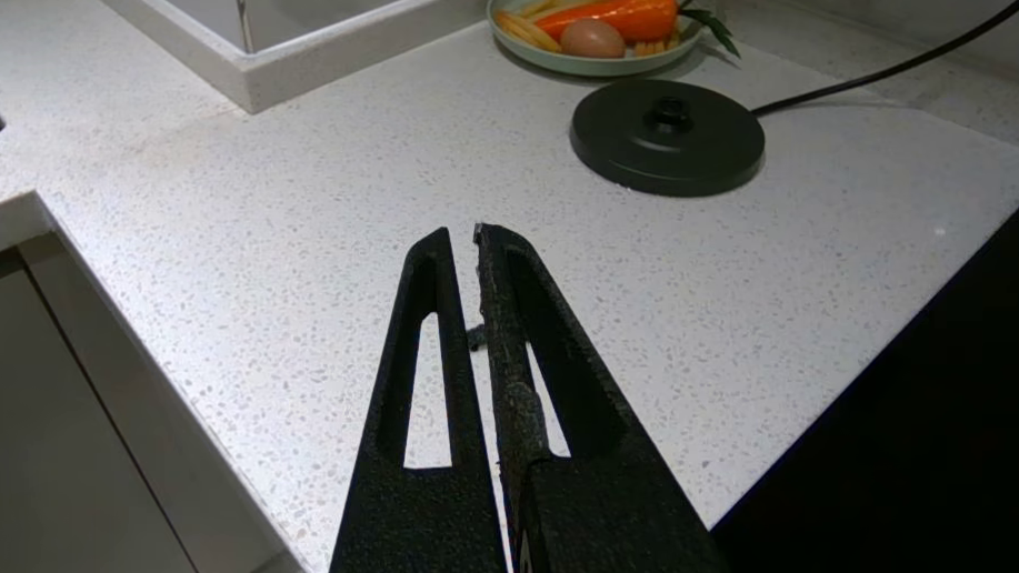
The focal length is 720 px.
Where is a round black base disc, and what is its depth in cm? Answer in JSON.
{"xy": [667, 137], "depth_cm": 52.9}
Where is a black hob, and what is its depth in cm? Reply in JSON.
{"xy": [933, 514], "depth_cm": 32.4}
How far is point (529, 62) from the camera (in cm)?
65.6
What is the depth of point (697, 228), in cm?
48.2
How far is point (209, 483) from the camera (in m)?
0.889
